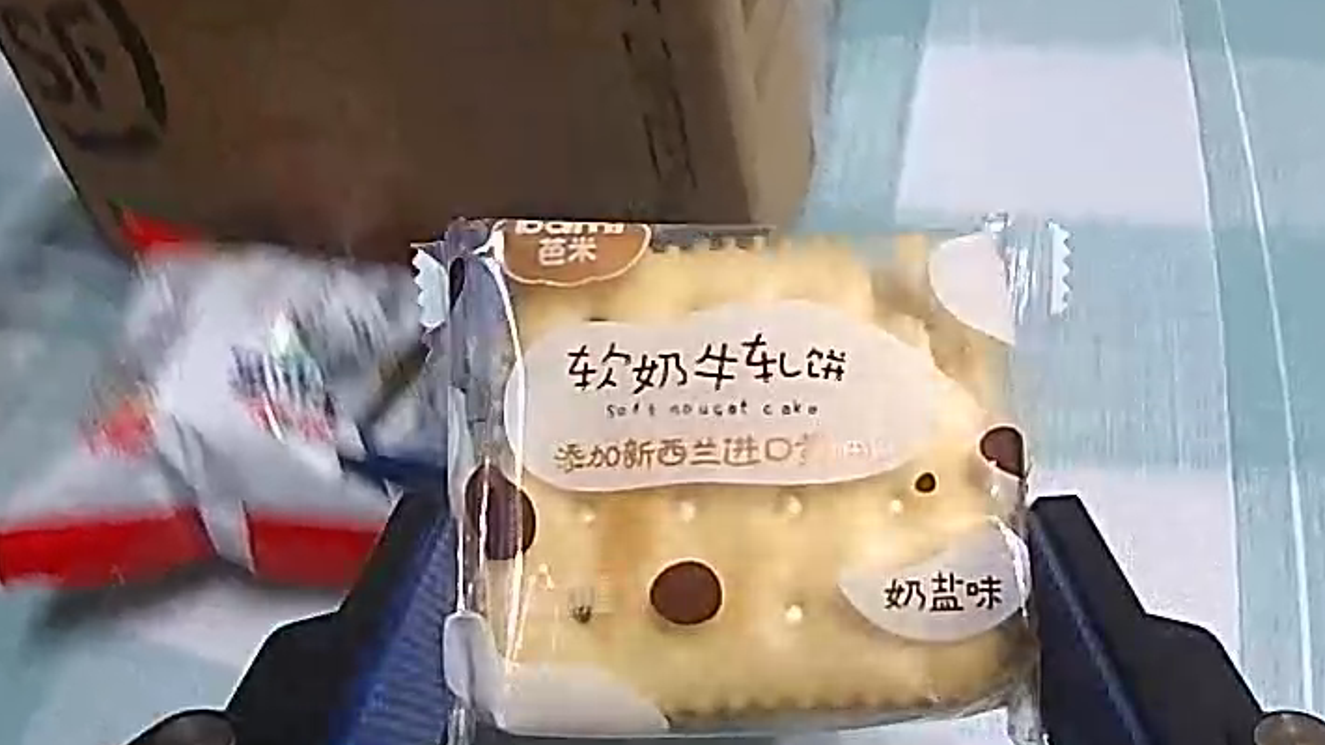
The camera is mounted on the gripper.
<question>Please work out how wide the tan-wrapped snack seen at [734, 467] is. Measure in m.</question>
<answer>0.060</answer>
<question>Depth estimate for the box seen at [381, 81], please. Measure in m.</question>
<answer>0.231</answer>
<question>Tell me how far into the scene the tan-wrapped snack seen at [734, 467] sits, measured from the camera. Measure in m.</question>
<answer>0.117</answer>
